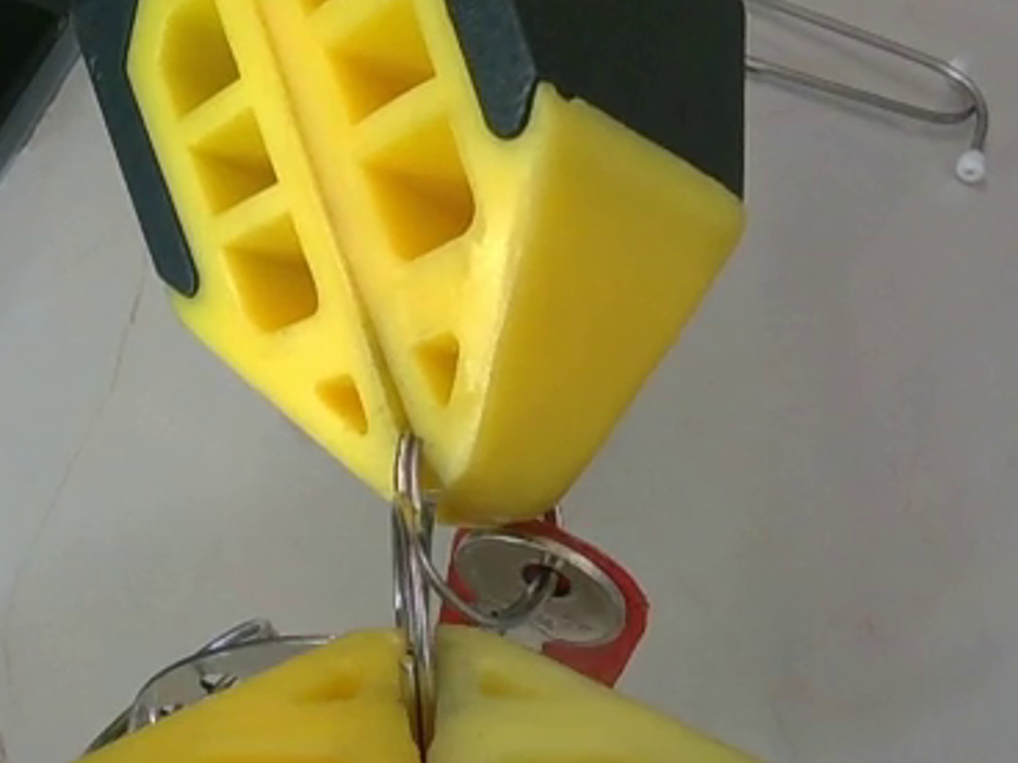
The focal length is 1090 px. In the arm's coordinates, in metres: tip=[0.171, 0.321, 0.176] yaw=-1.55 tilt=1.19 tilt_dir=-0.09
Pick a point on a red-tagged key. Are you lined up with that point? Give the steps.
Red-tagged key: pixel (499, 570)
Going straight down, the gripper lands: below the picture
Gap right in the picture ≈ 0.010 m
Gap up in the picture ≈ 0.017 m
Picture right, in the arm's axes = (cos(yaw), sin(yaw)) = (cos(-1.55), sin(-1.55)) = (0.021, -1.000)
Picture up, in the arm's axes = (-sin(yaw), cos(yaw)) = (1.000, 0.021)
Move = gap right * picture right + gap up * picture up = 0.010 * (0.021, -1.000) + 0.017 * (1.000, 0.021) = (0.017, -0.010) m
Goal = tip + move = (0.171, 0.321) + (0.017, -0.010) = (0.188, 0.311) m
Length of the move = sqrt(0.017^2 + (-0.010)^2) = 0.01972 m
Lined up (within 0.02 m)? 0.01972 < 0.02, so yes
